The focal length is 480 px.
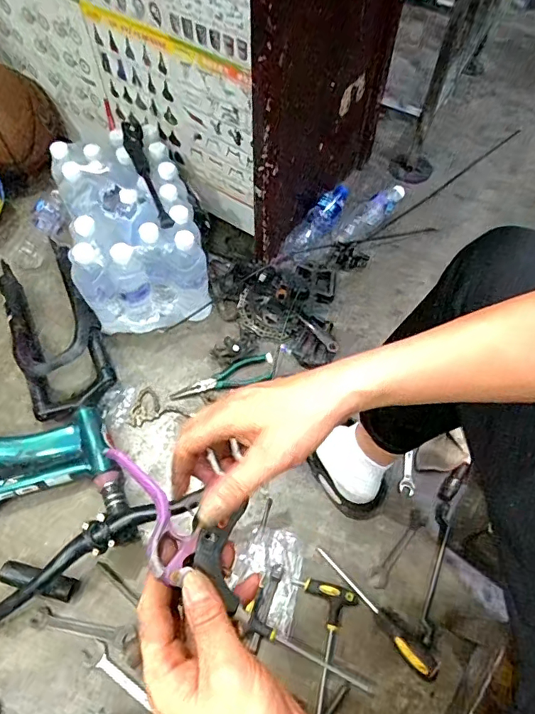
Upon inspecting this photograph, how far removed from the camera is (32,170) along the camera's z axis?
1.10 m

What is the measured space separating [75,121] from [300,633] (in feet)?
3.90

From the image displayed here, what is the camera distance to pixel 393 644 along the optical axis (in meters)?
0.71

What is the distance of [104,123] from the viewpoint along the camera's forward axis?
1.09 meters

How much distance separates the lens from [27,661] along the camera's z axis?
0.71 metres

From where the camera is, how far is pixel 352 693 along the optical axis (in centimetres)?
68.3

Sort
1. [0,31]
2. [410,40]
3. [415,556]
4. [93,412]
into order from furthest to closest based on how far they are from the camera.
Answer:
1. [410,40]
2. [0,31]
3. [93,412]
4. [415,556]

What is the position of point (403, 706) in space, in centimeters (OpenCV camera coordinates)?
(19.2, 49.2, 67.7)

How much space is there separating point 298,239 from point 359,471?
52.5cm

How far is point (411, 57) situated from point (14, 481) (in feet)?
4.78

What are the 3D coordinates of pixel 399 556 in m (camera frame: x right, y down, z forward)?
(0.214, 0.322, 0.775)

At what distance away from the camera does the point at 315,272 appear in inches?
40.42

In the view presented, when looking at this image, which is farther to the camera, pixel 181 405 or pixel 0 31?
pixel 0 31

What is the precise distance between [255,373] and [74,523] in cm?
40.7

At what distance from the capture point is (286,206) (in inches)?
38.35

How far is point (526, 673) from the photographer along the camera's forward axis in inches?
15.66

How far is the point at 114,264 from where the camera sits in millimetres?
819

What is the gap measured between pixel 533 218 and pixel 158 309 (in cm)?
88.9

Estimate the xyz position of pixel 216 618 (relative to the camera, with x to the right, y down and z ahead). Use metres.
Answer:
(-0.032, 0.165, 0.303)

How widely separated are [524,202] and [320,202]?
1.725 feet

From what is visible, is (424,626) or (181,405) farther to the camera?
(181,405)

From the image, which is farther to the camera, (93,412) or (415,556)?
(93,412)

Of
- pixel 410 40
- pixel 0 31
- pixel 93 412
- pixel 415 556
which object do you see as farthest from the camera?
pixel 410 40
